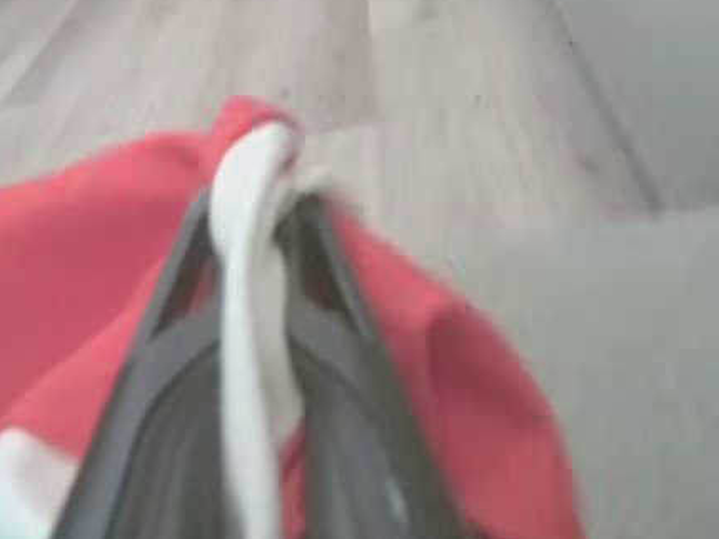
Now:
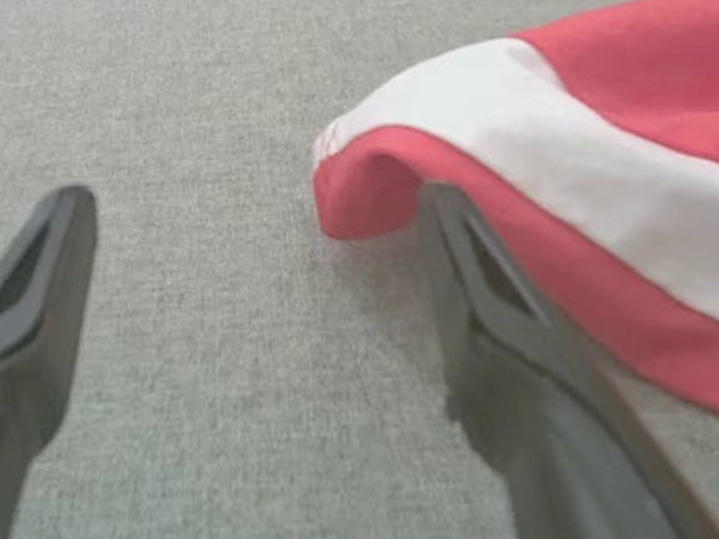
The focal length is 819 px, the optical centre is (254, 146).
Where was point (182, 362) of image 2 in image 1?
out of view
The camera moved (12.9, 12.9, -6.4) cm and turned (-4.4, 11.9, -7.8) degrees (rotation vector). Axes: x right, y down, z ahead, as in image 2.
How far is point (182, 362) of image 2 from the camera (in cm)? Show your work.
In image 1: out of view, so can't triangulate
Depth ≈ 17.0 cm
